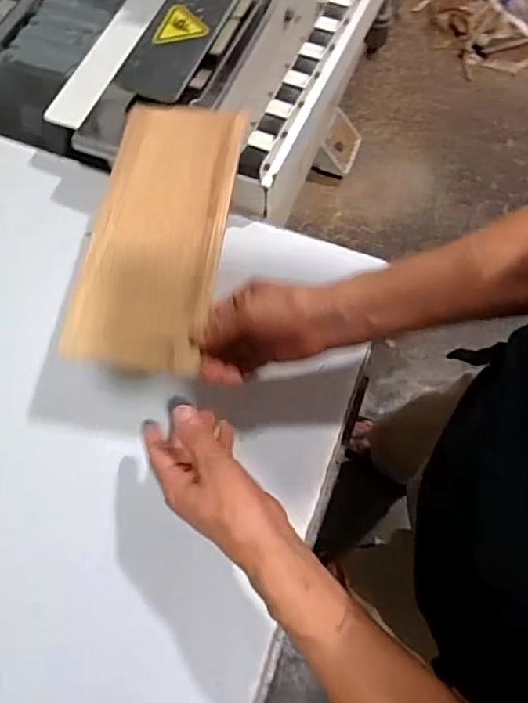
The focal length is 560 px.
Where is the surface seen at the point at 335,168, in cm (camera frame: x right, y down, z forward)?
(22.1, -57.1, 169.8)

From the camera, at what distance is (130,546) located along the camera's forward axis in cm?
54.6

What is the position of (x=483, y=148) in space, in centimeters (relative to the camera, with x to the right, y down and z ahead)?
(72.5, -67.8, 183.3)

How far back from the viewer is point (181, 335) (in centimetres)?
51.2

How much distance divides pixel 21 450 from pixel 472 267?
0.541m

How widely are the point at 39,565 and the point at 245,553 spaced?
0.978ft

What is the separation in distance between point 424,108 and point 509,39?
0.434m

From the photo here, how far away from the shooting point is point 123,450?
2.183 ft

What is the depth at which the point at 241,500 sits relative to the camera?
0.438m

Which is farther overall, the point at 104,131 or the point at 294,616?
the point at 104,131

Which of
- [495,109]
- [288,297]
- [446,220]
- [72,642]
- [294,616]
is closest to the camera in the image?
[294,616]

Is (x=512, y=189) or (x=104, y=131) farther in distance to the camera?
(x=512, y=189)

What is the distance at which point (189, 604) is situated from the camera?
1.794 ft

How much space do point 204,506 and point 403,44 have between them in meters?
2.025

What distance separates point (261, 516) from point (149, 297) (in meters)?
0.217

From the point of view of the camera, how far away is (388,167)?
1788 mm

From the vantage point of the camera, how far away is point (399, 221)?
1711mm

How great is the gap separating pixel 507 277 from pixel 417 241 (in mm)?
1307

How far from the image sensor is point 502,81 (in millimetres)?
1935

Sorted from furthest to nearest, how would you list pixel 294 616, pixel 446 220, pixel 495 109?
1. pixel 495 109
2. pixel 446 220
3. pixel 294 616

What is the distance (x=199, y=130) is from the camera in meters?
0.588

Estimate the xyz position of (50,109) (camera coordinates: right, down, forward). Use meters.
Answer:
(-0.256, -0.290, 0.625)

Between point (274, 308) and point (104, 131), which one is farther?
point (104, 131)
